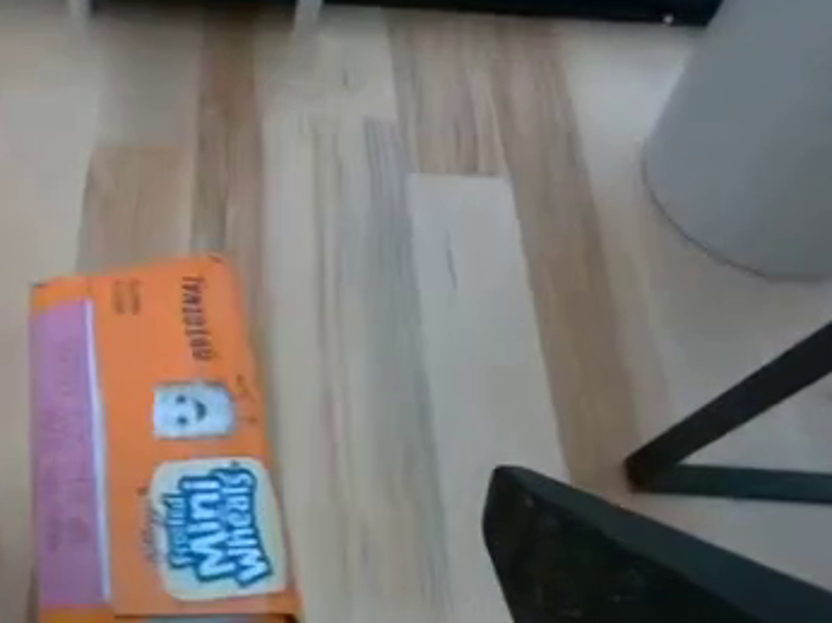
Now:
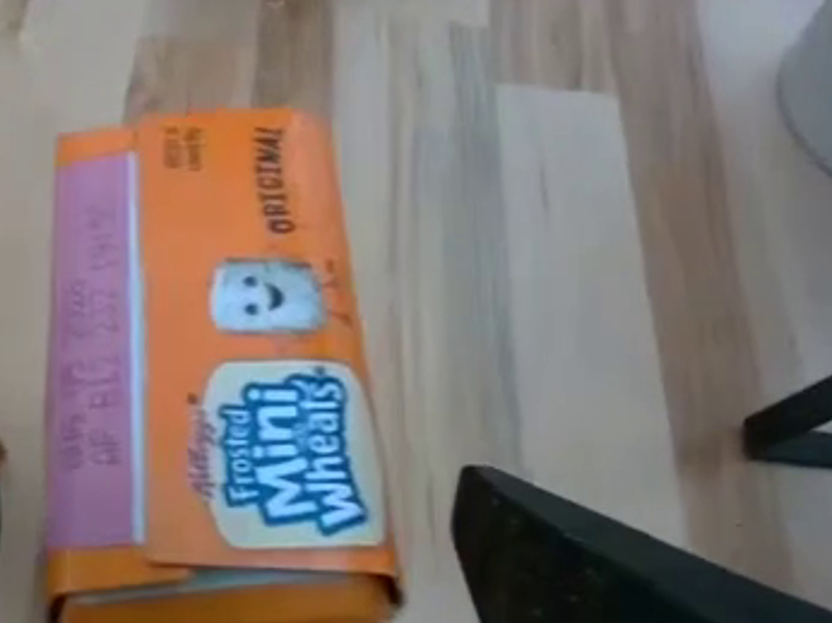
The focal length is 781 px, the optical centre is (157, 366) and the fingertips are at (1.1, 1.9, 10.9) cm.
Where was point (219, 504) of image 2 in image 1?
[165, 569]
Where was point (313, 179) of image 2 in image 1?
[227, 316]
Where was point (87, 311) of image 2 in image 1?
[60, 427]
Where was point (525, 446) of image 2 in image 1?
[442, 488]
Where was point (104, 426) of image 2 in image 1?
[77, 515]
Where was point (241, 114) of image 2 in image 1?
[172, 265]
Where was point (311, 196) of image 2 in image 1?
[226, 329]
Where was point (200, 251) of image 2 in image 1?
[143, 377]
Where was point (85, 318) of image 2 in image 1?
[59, 433]
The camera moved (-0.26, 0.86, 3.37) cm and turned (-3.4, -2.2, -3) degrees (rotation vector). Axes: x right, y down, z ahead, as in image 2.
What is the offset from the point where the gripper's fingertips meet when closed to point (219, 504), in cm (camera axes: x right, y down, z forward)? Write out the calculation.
In image 1: (165, 569)
Lens distortion: small
Without the rotation = (165, 569) rotated by (3.4, 2.2, 3) degrees = (185, 521)
Shift in x = 185 - 219 = -34 px
Pixels from centre = 185 - 157 = 28 px
Depth = (focal length × move right - pixels from centre × move ahead) / shift = (781 × (-0.26) - 28 × 3.37) / (-34) = (-203.06 - 94.36) / (-34) = -297.42 / (-34) = 8.7 cm
Right of the camera = (x - centre x) × depth / focal length = (219 - 157) × 8.7 / 781 = 0.7 cm
Down from the camera = (y - centre y) × depth / focal length = (504 - 366) × 8.7 / 781 = 1.5 cm
Offset = (right, down, depth) - fingertips = (0.7, 1.5, 8.7) - (1.1, 1.9, 10.9) = (-0.4, -0.4, -2.2) cm
If I closed now, would that point be between the fingertips? maybe
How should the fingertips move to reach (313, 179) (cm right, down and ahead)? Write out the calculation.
In image 1: (227, 316)
Lens distortion: small
Without the rotation = (227, 316) rotated by (3.4, 2.2, 3) degrees = (262, 274)
Shift in y = 274 - 179 = 95 px
Pixels from centre = 274 - 366 = -92 px
Depth = (focal length × move down - pixels from centre × move ahead) / shift = (781 × 0.86 - (-92) × 3.37) / 95 = (671.66 - (-310.04)) / 95 = 981.7 / 95 = 10.3 cm
Right of the camera = (x - centre x) × depth / focal length = (313 - 157) × 10.3 / 781 = 2.1 cm
Down from the camera = (y - centre y) × depth / focal length = (179 - 366) × 10.3 / 781 = -2.5 cm
Offset = (right, down, depth) - fingertips = (2.1, -2.5, 10.3) - (1.1, 1.9, 10.9) = (1.0, -4.4, -0.6) cm
If I closed now, would that point be between the fingertips? no
